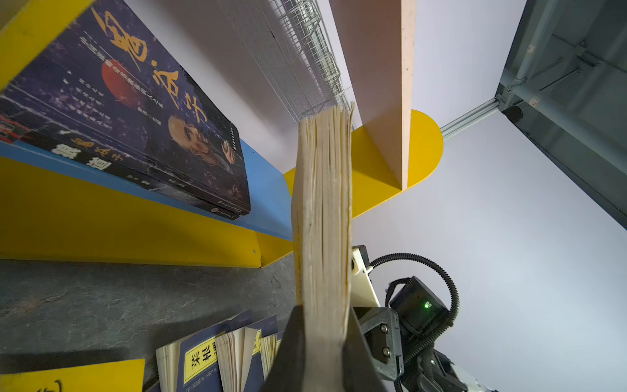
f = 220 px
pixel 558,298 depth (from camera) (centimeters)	65.9
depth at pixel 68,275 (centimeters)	23.7
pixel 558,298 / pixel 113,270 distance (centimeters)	107.1
